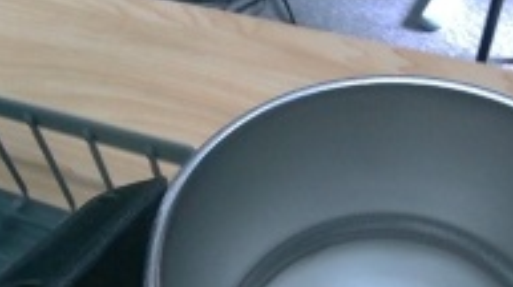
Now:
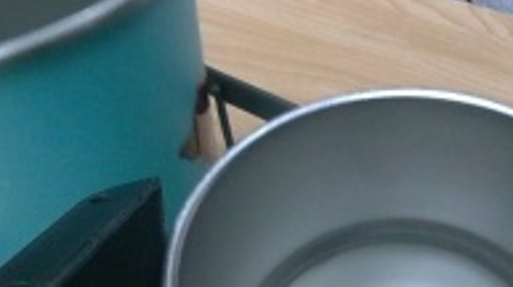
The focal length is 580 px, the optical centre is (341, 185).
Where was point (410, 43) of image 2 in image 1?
[131, 40]
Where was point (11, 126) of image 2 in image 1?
out of view
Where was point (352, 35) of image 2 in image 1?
[81, 39]
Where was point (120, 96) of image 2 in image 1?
out of view
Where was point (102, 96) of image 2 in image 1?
out of view
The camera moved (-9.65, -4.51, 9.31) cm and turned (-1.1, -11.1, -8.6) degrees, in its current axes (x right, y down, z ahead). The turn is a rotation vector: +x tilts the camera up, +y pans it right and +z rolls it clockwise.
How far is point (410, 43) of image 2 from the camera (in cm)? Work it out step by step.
Match in image 1: (131, 40)
Lens distortion: small
Corrected for the turn = (131, 40) rotated by (1.1, 11.1, 8.6) degrees = (273, 15)
Disparity in x = 273 − 410 = -137 px
Pixels from centre = 273 − 341 = -68 px
Depth = (focal length × move right − pixels from centre × move ahead) ÷ disparity = (580 × (-9.65) − (-68) × 9.31) ÷ (-137) = (-5597 − (-633.08)) ÷ (-137) = -4963.92 ÷ (-137) = 36.2 cm
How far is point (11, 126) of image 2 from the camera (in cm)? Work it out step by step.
Match in image 1: out of view, so can't triangulate
Depth ≈ 9.4 cm
